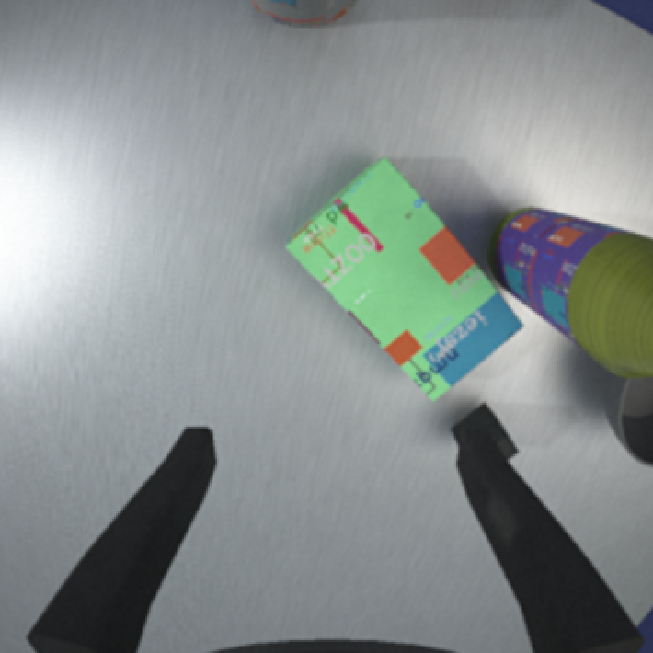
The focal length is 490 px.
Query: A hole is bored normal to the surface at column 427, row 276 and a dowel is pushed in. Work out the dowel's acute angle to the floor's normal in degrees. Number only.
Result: 0
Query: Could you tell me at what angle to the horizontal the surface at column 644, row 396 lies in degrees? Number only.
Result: 0
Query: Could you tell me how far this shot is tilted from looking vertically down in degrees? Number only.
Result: 18
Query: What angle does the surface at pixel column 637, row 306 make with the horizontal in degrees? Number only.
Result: 64
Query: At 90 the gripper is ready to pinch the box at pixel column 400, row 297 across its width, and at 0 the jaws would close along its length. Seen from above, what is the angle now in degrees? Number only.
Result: 47
